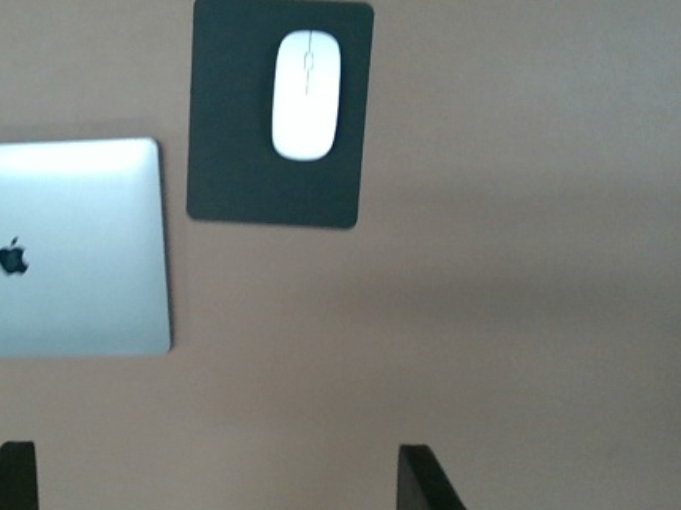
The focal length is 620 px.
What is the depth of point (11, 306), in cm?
61.1
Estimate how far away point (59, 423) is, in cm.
63.8
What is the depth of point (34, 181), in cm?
58.5
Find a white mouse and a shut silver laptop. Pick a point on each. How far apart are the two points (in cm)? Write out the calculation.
White mouse: at (306, 94), depth ≈ 54.7 cm
Shut silver laptop: at (15, 246), depth ≈ 59.8 cm
Gap in the image plane ≈ 31.1 cm
Depth gap = 59.8 − 54.7 = 5.1 cm
Straight-line distance = √(gap in the image plane² + depth gap²) = √(31.1² + 5.1²) = 31.5 cm
